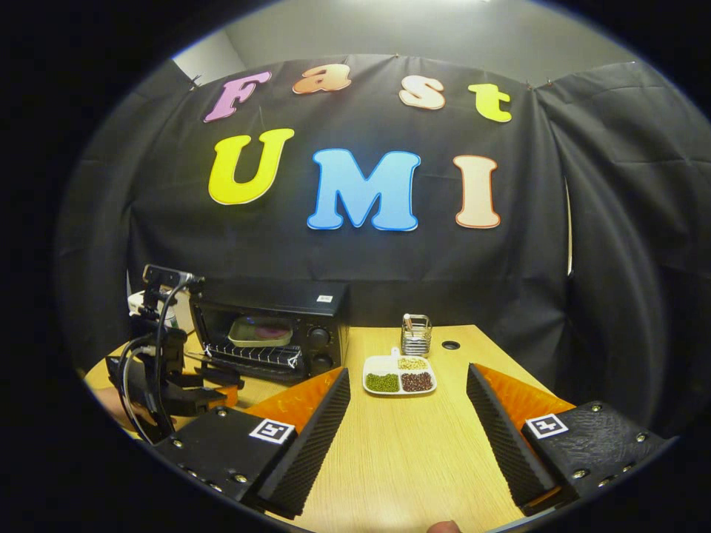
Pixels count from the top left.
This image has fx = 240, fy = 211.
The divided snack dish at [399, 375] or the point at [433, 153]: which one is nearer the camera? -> The divided snack dish at [399, 375]
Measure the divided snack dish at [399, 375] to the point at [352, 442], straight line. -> 20.9 centimetres
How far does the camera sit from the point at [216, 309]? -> 42.1 centimetres
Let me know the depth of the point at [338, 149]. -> 66.4 centimetres
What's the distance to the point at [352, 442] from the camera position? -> 26.8 centimetres
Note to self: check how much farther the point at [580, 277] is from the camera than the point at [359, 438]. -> 25.6 centimetres
